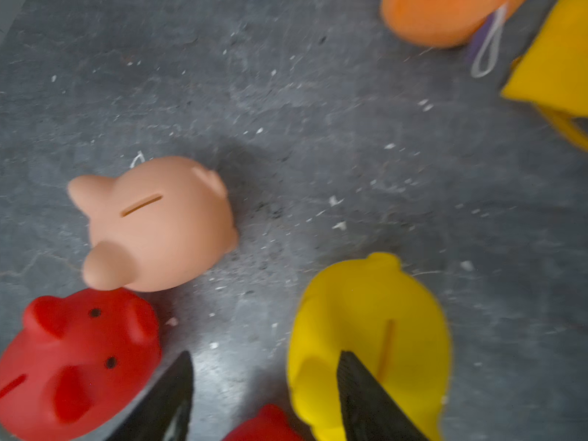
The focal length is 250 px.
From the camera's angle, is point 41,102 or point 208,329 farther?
point 41,102

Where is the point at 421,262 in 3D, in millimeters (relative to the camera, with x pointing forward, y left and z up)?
(245, -118, -37)

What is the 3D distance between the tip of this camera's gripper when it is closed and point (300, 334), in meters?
0.063

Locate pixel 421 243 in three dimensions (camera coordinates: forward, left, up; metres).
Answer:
(0.248, -0.119, -0.021)

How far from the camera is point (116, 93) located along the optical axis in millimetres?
313

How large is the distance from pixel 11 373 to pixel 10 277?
210 mm

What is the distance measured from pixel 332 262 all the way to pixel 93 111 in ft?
1.190

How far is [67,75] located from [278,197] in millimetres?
363

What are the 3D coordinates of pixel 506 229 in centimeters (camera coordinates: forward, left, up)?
(24.5, -19.1, -0.8)

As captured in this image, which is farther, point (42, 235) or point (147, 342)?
point (42, 235)

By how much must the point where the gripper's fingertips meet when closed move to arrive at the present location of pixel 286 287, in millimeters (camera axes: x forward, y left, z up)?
(154, -1, -12)

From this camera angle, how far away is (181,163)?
0.186 meters

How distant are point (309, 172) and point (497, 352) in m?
0.222

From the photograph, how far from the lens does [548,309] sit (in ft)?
0.756

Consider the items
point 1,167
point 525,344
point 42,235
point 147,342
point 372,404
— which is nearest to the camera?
point 372,404

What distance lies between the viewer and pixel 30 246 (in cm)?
28.2

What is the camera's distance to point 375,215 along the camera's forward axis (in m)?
0.256

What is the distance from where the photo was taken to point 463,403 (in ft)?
0.725

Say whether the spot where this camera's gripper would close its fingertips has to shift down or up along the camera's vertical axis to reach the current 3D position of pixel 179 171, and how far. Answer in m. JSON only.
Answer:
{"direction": "up", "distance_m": 0.085}

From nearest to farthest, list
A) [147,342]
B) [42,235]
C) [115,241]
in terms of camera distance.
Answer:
[115,241] → [147,342] → [42,235]

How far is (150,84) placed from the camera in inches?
12.26

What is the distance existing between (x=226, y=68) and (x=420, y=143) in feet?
0.792

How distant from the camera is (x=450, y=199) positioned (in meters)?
0.254

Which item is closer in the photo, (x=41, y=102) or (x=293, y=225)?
(x=293, y=225)

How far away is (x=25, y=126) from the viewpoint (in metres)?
0.318

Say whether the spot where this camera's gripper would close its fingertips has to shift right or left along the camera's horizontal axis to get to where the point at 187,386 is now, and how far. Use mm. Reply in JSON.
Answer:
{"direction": "left", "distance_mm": 30}

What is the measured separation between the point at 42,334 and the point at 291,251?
0.661 feet
